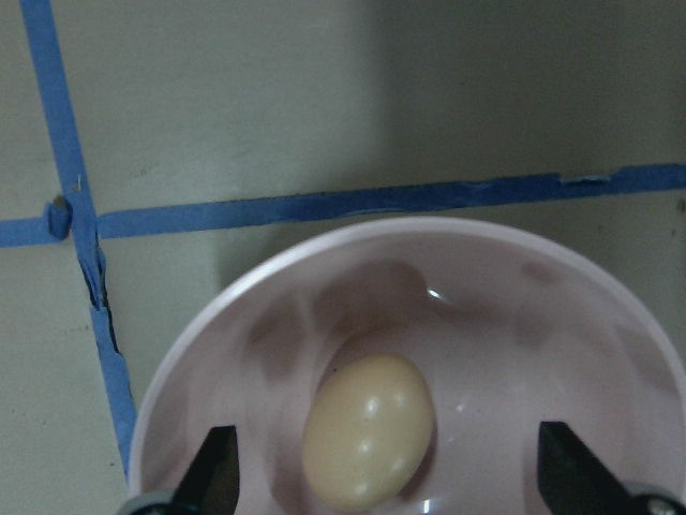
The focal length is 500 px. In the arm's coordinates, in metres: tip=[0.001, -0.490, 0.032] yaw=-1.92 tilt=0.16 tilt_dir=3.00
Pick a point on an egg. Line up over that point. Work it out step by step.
Egg: pixel (370, 418)
Going straight down, the gripper lands at: (384, 437)
Offset right in the image ≈ -0.004 m
Offset up in the image ≈ 0.006 m
Image right, in the arm's axes = (cos(yaw), sin(yaw)) = (cos(-1.92), sin(-1.92)) = (-0.342, -0.940)
Image up, in the arm's axes = (-sin(yaw), cos(yaw)) = (0.940, -0.342)
Move = offset right × image right + offset up × image up = -0.004 × (-0.342, -0.940) + 0.006 × (0.940, -0.342) = (0.007, 0.002) m
New position = tip + move = (0.001, -0.490) + (0.007, 0.002) = (0.008, -0.488) m
Length of the move = √(0.007² + 0.002²) = 0.007 m
Already lined up (within 0.02 m)? 0.007 < 0.02, so yes
